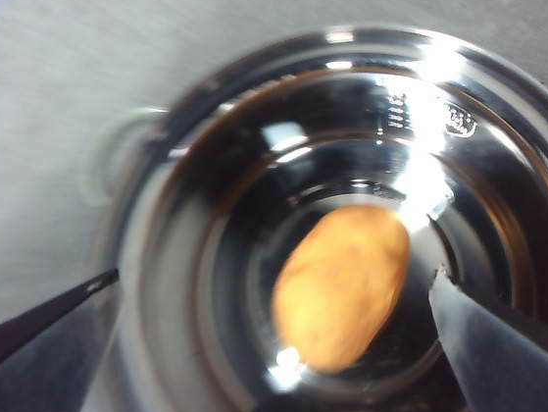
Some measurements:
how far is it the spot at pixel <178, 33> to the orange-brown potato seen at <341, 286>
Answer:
329 millimeters
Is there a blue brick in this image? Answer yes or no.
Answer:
no
